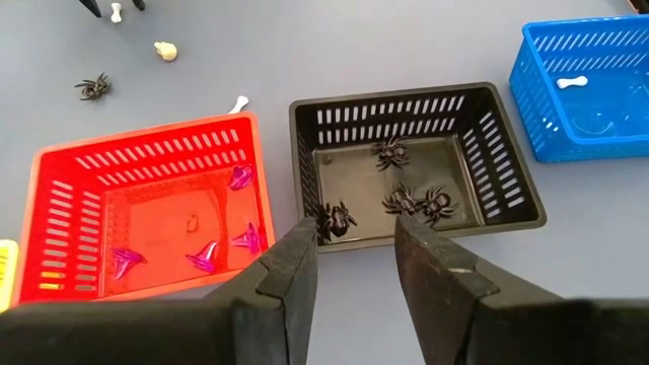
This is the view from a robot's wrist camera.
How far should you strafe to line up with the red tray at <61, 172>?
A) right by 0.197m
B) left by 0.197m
B) left by 0.197m
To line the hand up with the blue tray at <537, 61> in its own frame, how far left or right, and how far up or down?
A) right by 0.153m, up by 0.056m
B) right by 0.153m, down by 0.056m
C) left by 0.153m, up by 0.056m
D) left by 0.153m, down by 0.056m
A) right by 0.153m, up by 0.056m
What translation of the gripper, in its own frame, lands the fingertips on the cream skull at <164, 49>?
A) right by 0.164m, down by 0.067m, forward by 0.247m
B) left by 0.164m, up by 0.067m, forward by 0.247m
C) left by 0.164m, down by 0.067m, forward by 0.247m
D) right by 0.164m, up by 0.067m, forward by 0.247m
B) left by 0.164m, up by 0.067m, forward by 0.247m
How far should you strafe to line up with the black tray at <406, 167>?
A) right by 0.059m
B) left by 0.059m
A) right by 0.059m
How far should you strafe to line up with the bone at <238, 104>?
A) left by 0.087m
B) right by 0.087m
A) left by 0.087m
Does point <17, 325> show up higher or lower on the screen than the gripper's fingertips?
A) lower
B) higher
A) lower
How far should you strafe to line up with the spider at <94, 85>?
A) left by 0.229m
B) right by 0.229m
A) left by 0.229m
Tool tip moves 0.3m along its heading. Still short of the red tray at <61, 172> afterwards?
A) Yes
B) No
B) No
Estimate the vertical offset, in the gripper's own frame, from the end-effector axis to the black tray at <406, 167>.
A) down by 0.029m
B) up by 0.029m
A) down by 0.029m
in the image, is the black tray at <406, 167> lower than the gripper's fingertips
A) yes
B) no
B) no
